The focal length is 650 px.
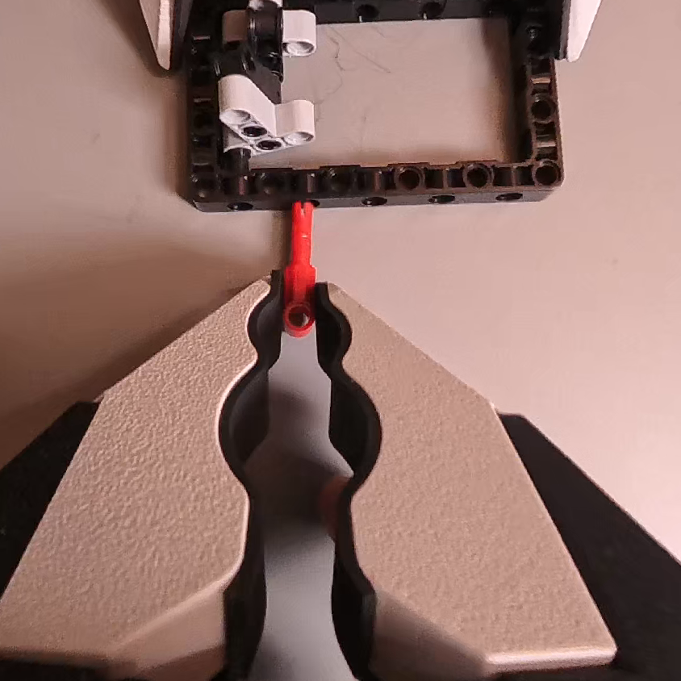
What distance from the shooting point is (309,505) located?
15.2cm

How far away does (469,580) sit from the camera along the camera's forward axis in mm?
71

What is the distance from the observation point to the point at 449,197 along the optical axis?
15.8cm

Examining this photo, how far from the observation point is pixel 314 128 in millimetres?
163

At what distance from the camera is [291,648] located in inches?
5.81

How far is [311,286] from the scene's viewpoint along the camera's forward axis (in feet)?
0.486

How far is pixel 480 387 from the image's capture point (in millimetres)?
157
